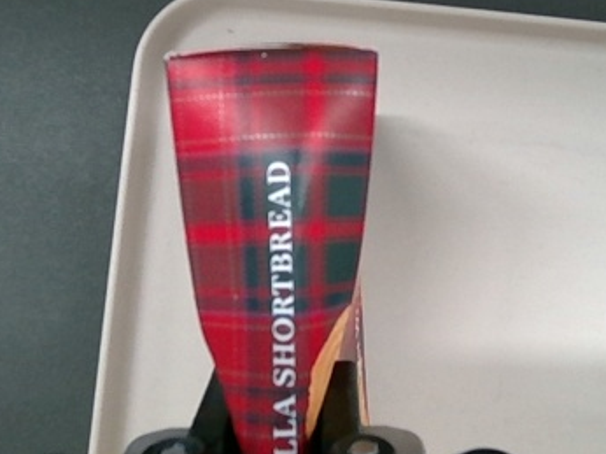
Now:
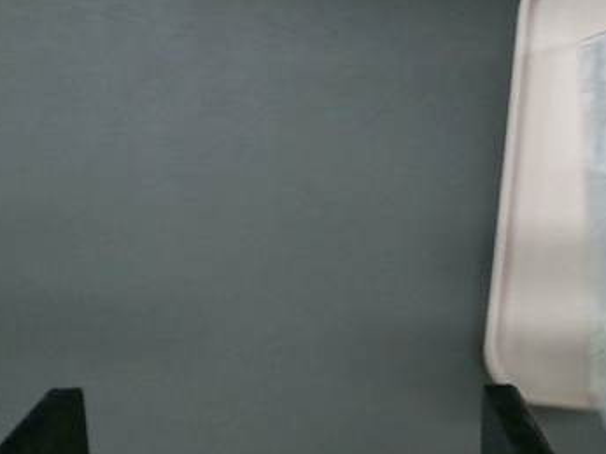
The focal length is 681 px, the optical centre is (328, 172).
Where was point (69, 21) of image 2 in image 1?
out of view
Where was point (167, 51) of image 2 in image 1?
out of view
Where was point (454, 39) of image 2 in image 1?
[40, 103]
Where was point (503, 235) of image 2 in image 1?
[100, 422]
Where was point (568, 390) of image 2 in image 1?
out of view
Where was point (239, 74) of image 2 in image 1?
out of view
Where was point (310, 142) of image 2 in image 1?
out of view
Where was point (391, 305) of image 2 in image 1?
out of view
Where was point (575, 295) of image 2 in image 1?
out of view
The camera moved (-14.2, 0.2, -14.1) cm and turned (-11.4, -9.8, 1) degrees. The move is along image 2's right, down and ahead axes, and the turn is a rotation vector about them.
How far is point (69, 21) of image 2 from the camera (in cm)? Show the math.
Match in image 1: out of view, so can't triangulate
Estimated depth ≈ 43.1 cm
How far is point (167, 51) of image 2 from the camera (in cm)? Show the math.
Match in image 1: out of view, so can't triangulate
Estimated depth ≈ 42.6 cm
